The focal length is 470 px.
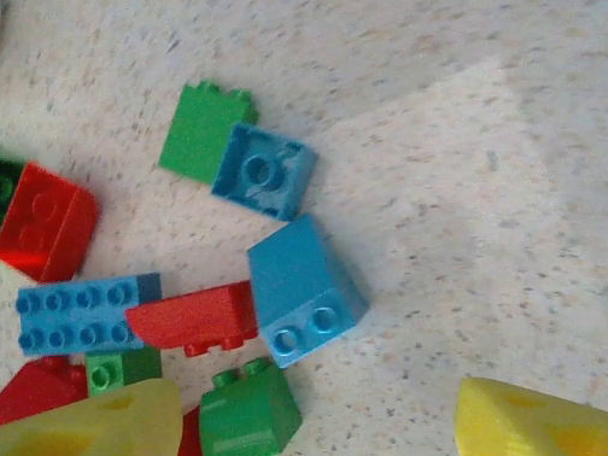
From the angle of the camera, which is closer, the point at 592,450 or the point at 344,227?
the point at 592,450

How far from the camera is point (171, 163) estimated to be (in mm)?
204

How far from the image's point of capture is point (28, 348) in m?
0.210

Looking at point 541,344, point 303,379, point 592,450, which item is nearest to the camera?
point 592,450

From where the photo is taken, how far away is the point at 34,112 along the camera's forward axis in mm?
241

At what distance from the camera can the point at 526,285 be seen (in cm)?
18.2

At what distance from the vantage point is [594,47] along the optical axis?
0.177m

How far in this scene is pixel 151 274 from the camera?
21.2 centimetres

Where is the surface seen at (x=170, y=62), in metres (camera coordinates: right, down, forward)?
(-0.063, -0.078, 0.222)

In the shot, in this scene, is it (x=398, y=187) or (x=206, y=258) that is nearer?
(x=398, y=187)

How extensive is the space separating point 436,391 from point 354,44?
148 mm

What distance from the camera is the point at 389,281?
195 millimetres

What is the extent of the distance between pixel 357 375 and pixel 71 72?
0.658ft

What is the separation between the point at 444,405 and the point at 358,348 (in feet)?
0.133

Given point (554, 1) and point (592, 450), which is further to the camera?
point (554, 1)

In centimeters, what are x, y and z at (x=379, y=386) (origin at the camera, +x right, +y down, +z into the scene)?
(3.1, 6.6, 19.5)

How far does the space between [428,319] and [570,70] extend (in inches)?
4.38

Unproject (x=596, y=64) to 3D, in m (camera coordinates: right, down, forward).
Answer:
(0.112, -0.062, 0.177)

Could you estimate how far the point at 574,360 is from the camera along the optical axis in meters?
0.177

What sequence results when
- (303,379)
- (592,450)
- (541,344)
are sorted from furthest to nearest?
(303,379) > (541,344) > (592,450)

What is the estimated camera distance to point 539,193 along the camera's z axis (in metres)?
0.181

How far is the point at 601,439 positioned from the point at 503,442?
1.4cm

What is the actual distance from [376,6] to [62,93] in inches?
6.29
